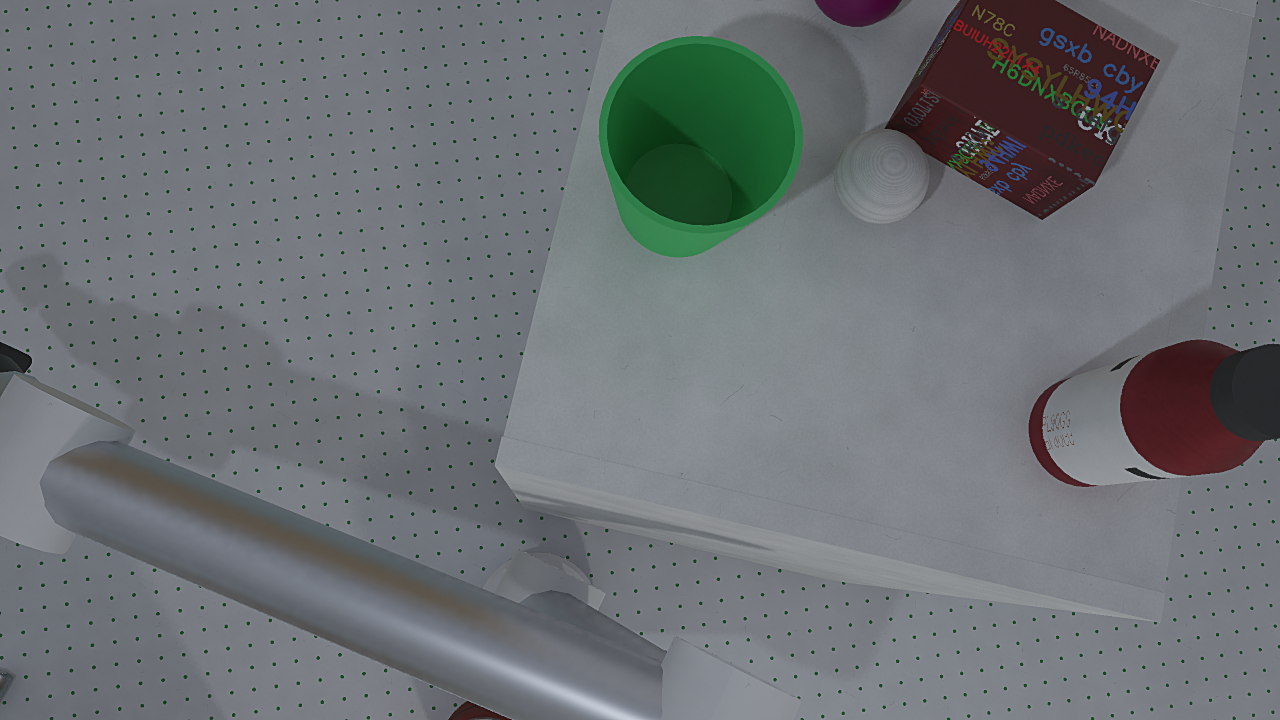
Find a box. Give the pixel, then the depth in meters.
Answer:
(1024,99), 0.488 meters

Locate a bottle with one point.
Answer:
(1159, 415)

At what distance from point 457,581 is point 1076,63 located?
441 millimetres

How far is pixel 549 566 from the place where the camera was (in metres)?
0.95

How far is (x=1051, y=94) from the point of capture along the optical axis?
48.9 centimetres

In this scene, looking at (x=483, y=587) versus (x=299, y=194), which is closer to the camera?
(x=483, y=587)

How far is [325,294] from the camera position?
1.11m

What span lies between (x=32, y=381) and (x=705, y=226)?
1.763ft

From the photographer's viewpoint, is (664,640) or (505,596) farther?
(664,640)

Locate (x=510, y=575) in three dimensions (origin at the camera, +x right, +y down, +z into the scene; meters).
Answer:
(-0.103, 0.171, 0.961)

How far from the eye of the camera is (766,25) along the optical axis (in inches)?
21.34

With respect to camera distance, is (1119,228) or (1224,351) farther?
(1119,228)

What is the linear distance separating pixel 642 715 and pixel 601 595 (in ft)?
1.01

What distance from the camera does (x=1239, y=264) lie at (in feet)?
3.87

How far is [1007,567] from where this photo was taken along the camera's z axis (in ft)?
1.68

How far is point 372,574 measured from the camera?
2.308 ft

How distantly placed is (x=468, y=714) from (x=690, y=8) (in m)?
0.62

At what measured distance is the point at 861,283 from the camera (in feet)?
1.73

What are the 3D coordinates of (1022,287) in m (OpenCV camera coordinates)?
(0.168, -0.032, 0.532)
